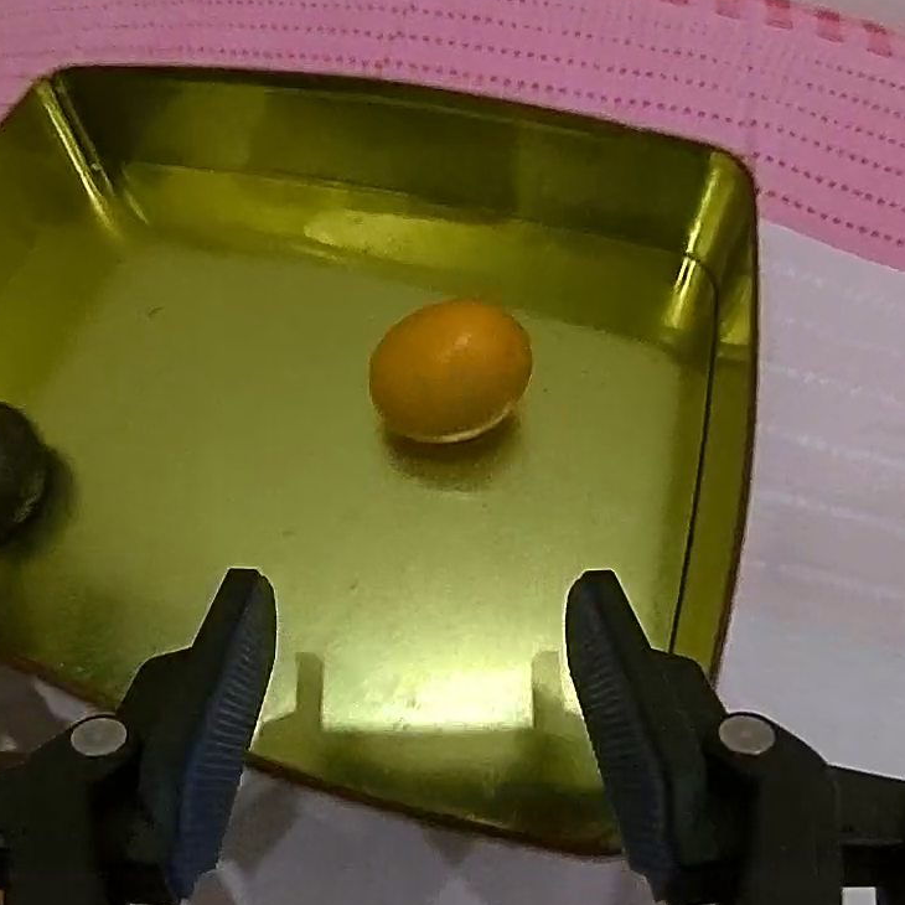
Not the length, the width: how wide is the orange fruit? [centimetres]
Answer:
4.0 cm
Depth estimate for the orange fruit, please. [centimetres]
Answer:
17.3 cm
